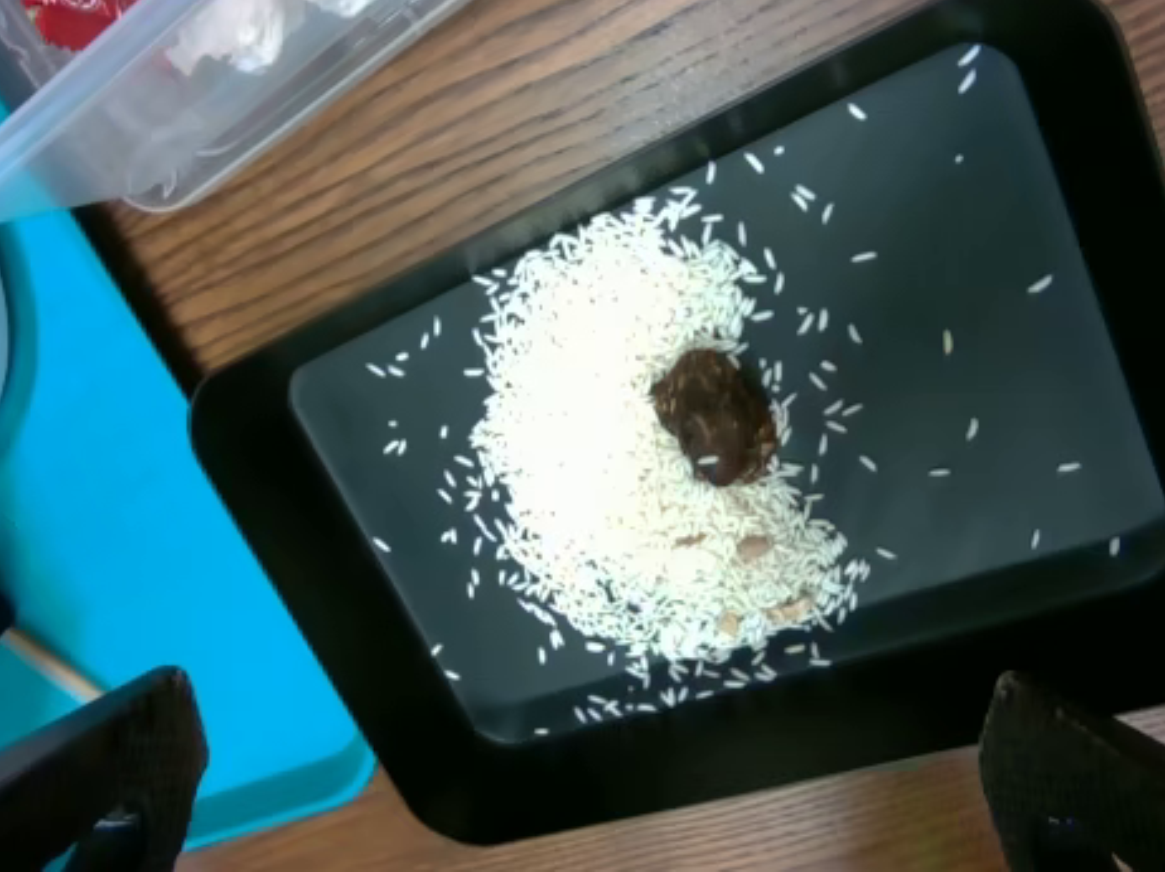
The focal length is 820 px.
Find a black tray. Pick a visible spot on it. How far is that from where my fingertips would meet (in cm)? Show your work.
Where the fingertips would meet: at (586, 715), depth ≈ 9.5 cm
Black tray: at (1146, 623), depth ≈ 23.7 cm
Ahead = object depth − fingertip depth = 23.7 − 9.5 = 14.2 cm
Right of the fingertips ≈ 16.3 cm
Down from the fingertips ≈ 2.6 cm
Distance = √(ahead² + right² + down²) = √(14.2² + 16.3² + 2.6²) = 21.8 cm
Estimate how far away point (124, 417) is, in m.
0.308
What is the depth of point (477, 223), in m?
0.256
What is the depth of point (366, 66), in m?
0.245
